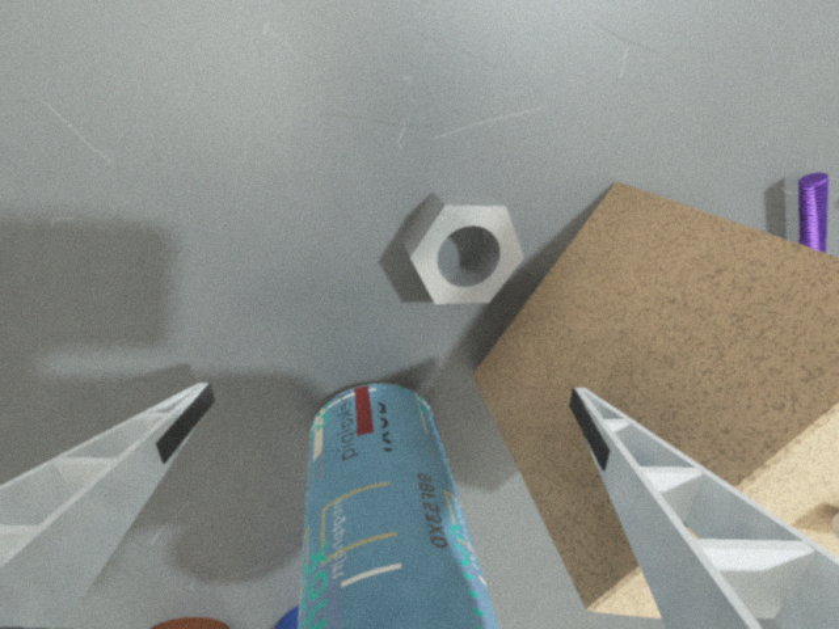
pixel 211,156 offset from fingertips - left by 2.0in; up by 2.3in; forward by 1.2in
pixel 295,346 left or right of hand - left
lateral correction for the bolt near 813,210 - right
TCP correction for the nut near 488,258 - right by 1.2in; up by 1.0in
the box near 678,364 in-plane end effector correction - right by 2.8in; up by 0.5in
